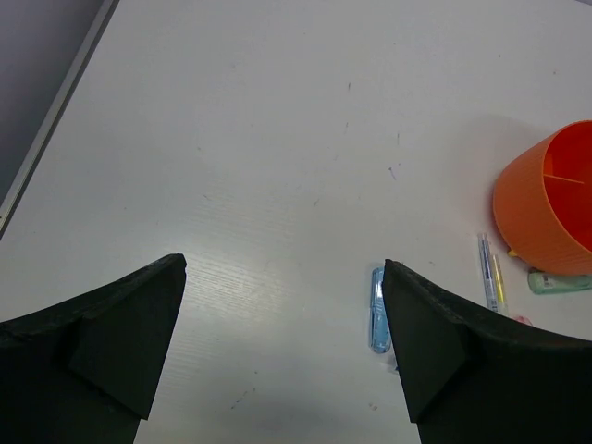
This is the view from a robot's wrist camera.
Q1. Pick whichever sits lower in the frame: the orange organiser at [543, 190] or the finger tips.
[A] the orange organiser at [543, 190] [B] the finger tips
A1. [B] the finger tips

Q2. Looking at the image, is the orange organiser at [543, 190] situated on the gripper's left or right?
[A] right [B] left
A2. [A] right

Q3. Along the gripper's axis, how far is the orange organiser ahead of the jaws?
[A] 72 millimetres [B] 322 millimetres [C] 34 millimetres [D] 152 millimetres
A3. [D] 152 millimetres

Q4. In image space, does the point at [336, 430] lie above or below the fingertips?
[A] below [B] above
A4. [A] below

